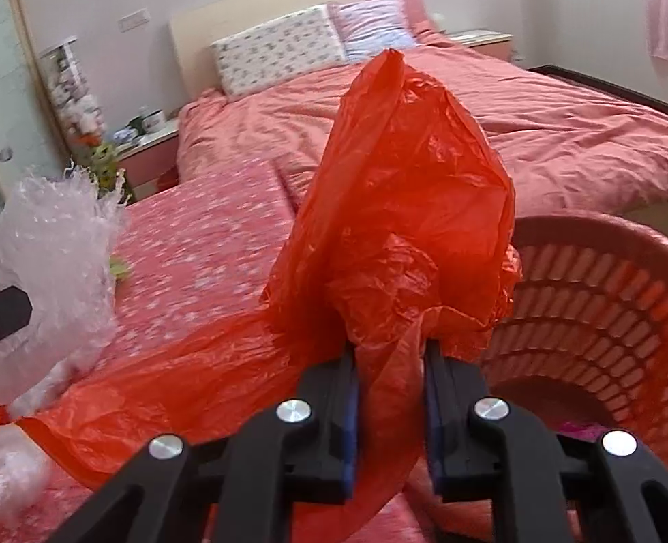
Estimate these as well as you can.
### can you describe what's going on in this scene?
black gripper fingers are holding up a crinkled red-orange plastic bag in a bedroom, with a red slatted basket to the right and some clear crinkly plastic on the left. behind it there's a bed with pinkish-red bedding and pillows, plus bedside tables on either side.

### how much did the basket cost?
can't tell the price of the basket from a photo.

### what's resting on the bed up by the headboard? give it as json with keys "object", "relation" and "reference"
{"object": "pillows", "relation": "on", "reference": "bed"}

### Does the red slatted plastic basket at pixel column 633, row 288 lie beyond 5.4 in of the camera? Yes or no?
yes

